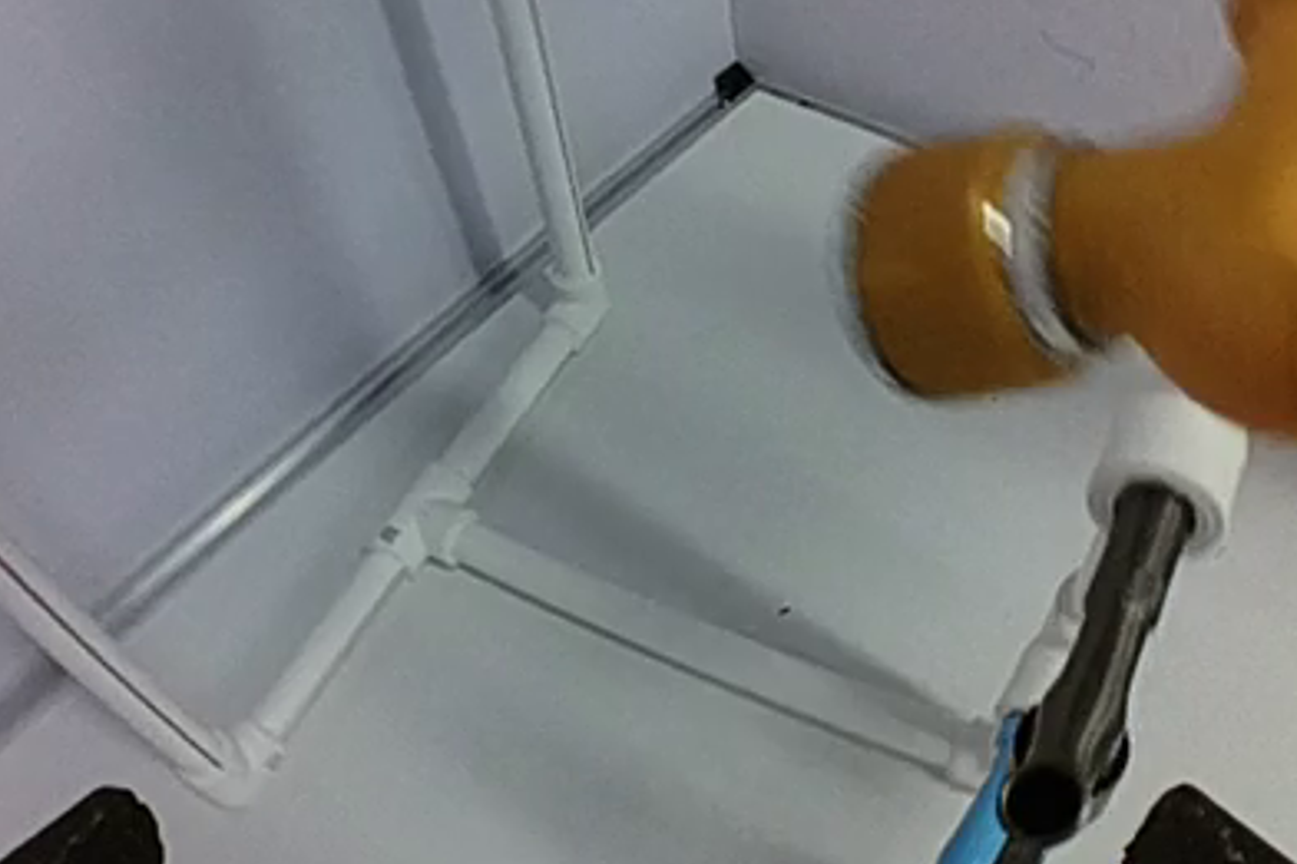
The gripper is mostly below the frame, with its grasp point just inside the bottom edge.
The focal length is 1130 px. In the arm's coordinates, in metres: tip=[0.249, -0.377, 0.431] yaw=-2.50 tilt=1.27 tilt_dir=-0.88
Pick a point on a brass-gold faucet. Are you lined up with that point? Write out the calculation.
Brass-gold faucet: pixel (1149, 226)
Spot straight below the gripper: below the picture
Offset right in the picture ≈ 0.060 m
Offset up in the picture ≈ 0.060 m
Picture right, in the arm's axes = (cos(yaw), sin(yaw)) = (cos(-2.50), sin(-2.50)) = (-0.801, -0.598)
Picture up, in the arm's axes = (-sin(yaw), cos(yaw)) = (0.598, -0.801)
Move = offset right · picture right + offset up · picture up = 0.060 · (-0.801, -0.598) + 0.060 · (0.598, -0.801) = (-0.012, -0.084) m
Target = tip + move = (0.249, -0.377) + (-0.012, -0.084) = (0.237, -0.461) m
Length of the move = √((-0.012)² + (-0.084)²) = 0.085 m
Lined up (within 0.02 m)? 0.085 ≥ 0.02, so no
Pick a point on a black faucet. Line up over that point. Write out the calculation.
Black faucet: pixel (1100, 673)
Spot straight below the gripper: below the picture
Offset right in the picture ≈ 0.074 m
Offset up in the picture ≈ 0.074 m
Picture right, in the arm's axes = (cos(yaw), sin(yaw)) = (cos(-2.50), sin(-2.50)) = (-0.801, -0.598)
Picture up, in the arm's axes = (-sin(yaw), cos(yaw)) = (0.598, -0.801)
Move = offset right · picture right + offset up · picture up = 0.074 · (-0.801, -0.598) + 0.074 · (0.598, -0.801) = (-0.015, -0.104) m
Target = tip + move = (0.249, -0.377) + (-0.015, -0.104) = (0.234, -0.481) m
Length of the move = √((-0.015)² + (-0.104)²) = 0.105 m
Lined up before moving (within 0.02 m)? 0.105 ≥ 0.02, so no
